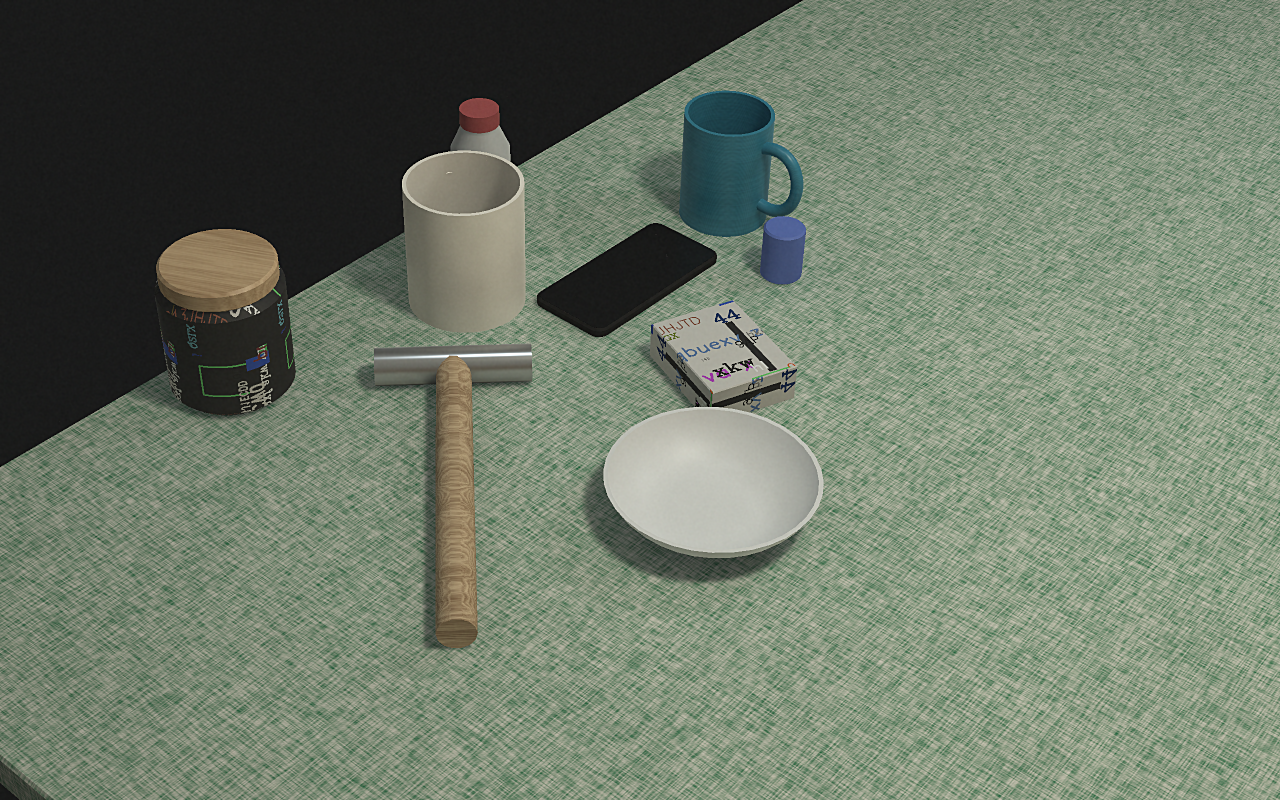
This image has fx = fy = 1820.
deeper of the mug at (465,250) and the surface at (154,115):
The surface at (154,115).
the jar at (224,322) distance from lens:
1.20 m.
distance between the surface at (462,449) and the bowl at (713,481):
0.17 m.
